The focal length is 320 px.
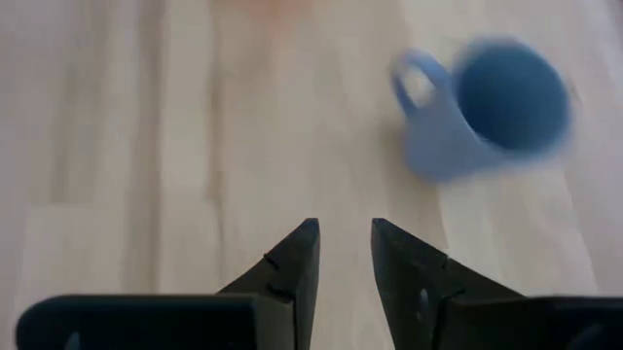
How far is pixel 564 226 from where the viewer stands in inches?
11.61

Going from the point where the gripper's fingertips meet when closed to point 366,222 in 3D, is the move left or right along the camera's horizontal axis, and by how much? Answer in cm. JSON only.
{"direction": "right", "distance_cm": 3.4}

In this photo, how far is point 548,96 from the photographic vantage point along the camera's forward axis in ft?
0.698

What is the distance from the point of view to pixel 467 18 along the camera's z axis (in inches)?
13.44

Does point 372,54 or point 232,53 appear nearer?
point 232,53

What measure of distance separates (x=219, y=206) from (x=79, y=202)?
10.2 cm

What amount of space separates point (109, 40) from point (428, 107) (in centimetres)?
27.2

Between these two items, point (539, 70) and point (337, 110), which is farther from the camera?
point (337, 110)

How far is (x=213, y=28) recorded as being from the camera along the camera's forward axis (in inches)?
11.39

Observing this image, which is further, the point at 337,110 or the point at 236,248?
the point at 337,110

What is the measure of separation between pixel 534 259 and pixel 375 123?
0.617 ft

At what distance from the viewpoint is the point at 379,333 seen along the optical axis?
244 mm

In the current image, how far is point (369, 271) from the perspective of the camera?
0.837ft

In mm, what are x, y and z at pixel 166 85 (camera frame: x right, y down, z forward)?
(-125, -79, 268)

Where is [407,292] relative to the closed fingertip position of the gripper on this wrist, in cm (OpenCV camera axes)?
(1.2, 0.9, -3.5)

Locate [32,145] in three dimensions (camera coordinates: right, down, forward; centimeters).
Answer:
(-21.5, -2.5, 23.9)

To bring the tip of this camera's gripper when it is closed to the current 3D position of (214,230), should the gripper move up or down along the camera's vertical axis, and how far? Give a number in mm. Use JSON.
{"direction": "down", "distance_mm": 23}

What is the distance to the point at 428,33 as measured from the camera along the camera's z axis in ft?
1.076

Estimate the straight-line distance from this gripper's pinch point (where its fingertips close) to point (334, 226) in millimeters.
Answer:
153

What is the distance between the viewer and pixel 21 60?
254 millimetres

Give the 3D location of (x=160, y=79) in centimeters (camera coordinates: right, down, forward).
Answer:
(-13.1, -8.4, 26.9)

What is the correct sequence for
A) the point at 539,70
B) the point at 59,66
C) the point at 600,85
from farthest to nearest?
the point at 600,85 > the point at 59,66 > the point at 539,70

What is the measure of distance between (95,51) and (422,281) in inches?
12.46

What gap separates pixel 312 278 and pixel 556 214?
31.4cm

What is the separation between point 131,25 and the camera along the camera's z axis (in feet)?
0.910

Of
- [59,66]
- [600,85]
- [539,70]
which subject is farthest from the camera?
[600,85]

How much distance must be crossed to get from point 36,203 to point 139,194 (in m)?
0.071
